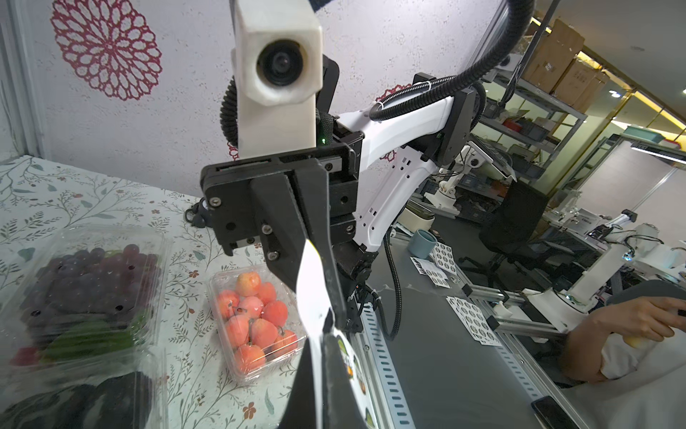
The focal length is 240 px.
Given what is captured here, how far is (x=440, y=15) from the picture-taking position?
57.7 centimetres

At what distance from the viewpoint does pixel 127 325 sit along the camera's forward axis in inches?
11.08

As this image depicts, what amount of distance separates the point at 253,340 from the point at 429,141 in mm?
390

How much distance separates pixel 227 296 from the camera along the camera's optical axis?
0.396 meters

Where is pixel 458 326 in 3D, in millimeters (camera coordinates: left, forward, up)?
(-345, 622, -279)

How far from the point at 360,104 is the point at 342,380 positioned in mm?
674

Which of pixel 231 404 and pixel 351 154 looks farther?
pixel 231 404

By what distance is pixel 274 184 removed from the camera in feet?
0.422

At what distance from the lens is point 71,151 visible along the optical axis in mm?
617

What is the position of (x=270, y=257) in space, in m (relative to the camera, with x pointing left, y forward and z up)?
(0.036, 0.153, -0.027)

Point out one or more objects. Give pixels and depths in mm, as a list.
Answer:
- dark purple fruit box (89, 281): 304 mm
- black fruit box (92, 402): 229 mm

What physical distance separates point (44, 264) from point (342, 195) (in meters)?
0.504

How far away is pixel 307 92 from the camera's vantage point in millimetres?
111

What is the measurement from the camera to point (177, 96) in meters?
0.592

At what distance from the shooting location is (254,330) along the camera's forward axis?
1.202ft

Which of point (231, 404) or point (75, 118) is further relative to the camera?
point (75, 118)

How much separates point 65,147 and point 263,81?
82.3cm

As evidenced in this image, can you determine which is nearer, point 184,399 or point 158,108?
point 184,399
